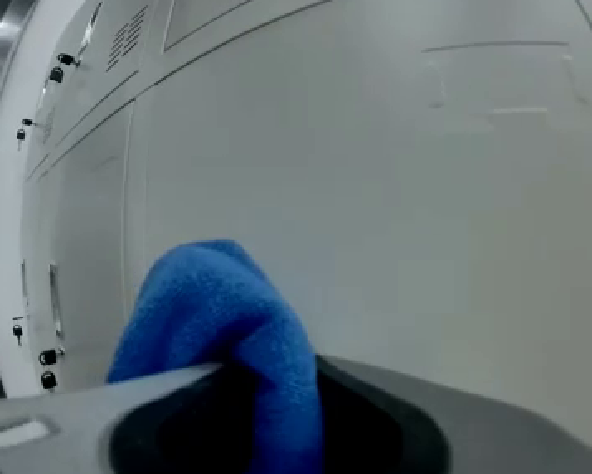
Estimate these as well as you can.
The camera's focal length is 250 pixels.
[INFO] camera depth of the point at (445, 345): 3.3 inches
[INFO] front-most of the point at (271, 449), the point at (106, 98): The point at (271, 449)
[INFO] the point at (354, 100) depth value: 3.9 inches
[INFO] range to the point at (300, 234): 4.3 inches
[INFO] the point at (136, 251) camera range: 6.4 inches
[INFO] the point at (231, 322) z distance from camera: 3.3 inches
